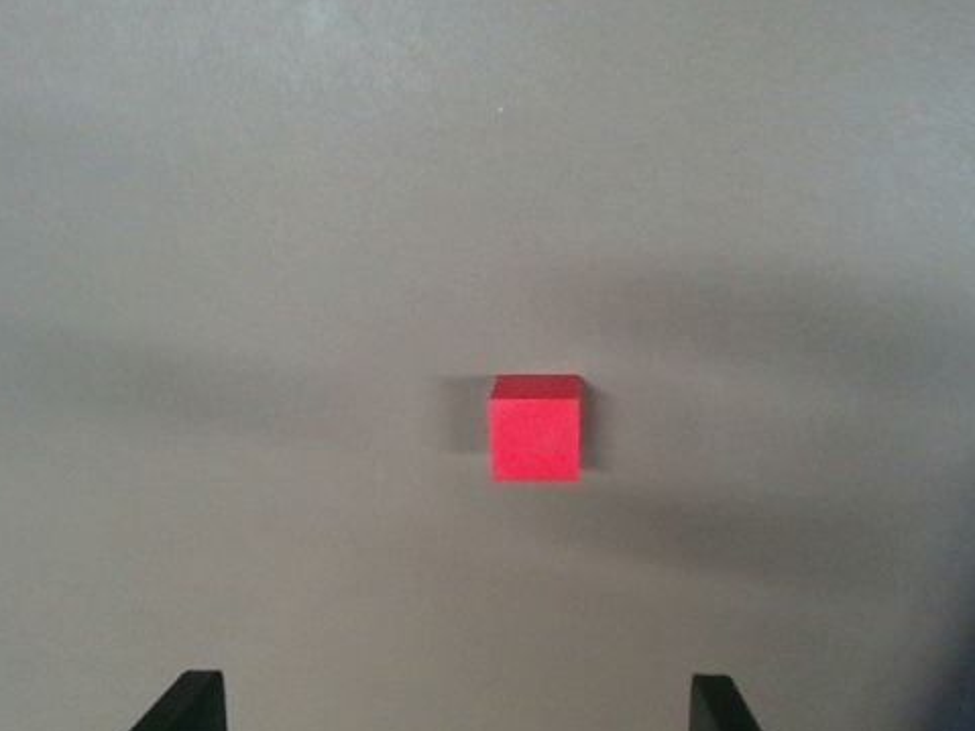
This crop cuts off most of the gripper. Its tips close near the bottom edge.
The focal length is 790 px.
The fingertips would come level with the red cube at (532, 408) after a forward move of 15 centimeters.
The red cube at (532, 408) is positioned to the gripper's right.
